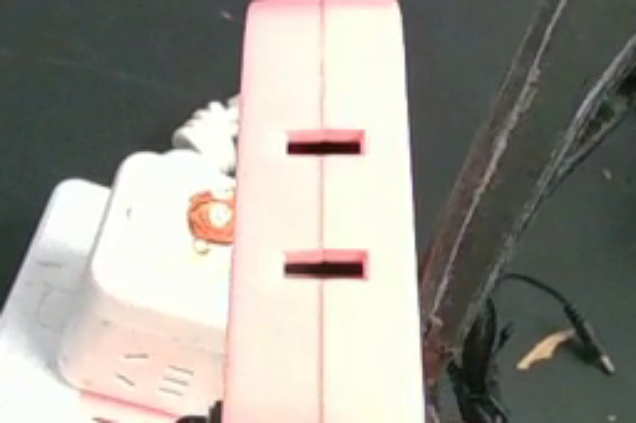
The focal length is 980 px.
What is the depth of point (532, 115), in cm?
10.4
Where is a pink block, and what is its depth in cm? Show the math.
Location: (324, 409)
Opposite edges: (229, 324), (418, 324)
Apparent size = 418 - 229 = 189 px
Physical size ≈ 1.6 cm
Depth = focal length × physical size / apparent size = 980 × 1.6 / 189 = 8.3 cm
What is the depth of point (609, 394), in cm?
42.5
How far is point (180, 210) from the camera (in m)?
0.300
